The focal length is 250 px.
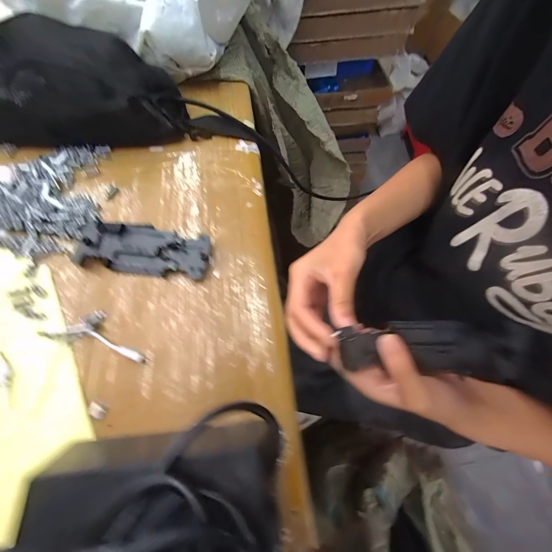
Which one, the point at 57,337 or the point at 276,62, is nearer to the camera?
the point at 57,337

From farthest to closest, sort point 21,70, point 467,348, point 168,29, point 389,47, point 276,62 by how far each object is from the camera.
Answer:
point 389,47
point 276,62
point 168,29
point 21,70
point 467,348

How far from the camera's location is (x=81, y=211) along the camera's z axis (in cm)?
26.7

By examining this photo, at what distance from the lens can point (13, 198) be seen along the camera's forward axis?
0.878ft

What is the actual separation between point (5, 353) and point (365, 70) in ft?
3.500

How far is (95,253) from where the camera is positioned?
0.238m

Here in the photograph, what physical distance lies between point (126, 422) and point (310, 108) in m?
0.585

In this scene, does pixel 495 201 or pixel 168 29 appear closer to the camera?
pixel 495 201

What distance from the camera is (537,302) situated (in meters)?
0.202

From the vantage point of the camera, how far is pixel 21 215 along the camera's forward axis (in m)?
0.261

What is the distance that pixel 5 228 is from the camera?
255 mm

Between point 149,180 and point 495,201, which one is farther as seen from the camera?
point 149,180

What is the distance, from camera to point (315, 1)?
1.989 feet

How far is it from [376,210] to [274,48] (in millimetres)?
448

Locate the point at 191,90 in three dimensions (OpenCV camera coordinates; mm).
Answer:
(-120, -264, 361)

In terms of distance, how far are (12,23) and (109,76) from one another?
0.120 metres

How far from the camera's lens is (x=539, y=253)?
198 mm

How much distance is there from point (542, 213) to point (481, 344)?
11.0 cm

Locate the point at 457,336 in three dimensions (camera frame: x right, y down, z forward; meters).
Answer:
(0.138, 0.046, 0.193)

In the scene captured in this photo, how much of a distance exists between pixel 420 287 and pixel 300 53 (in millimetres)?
727

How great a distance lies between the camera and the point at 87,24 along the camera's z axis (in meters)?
0.317

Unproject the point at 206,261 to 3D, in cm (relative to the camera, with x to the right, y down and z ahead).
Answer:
(-6.6, -1.3, 24.1)

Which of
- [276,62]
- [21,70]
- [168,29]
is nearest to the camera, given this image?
[21,70]
